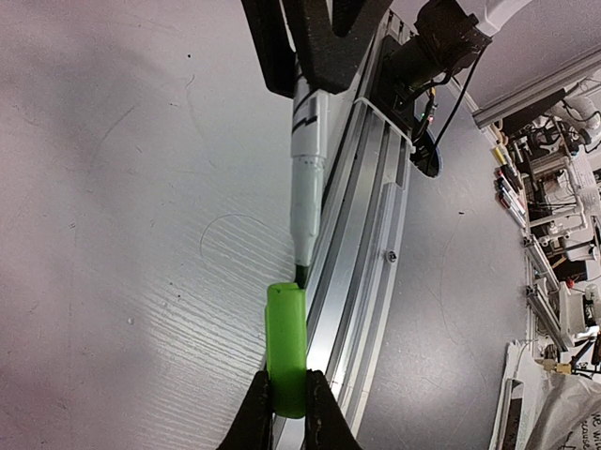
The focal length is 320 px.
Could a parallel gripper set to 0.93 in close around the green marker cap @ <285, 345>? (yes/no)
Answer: yes
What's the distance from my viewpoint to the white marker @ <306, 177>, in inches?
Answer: 3.3 in
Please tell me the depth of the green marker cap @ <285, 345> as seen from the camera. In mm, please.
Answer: 84 mm
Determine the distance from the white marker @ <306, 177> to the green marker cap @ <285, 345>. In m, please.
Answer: 0.046 m
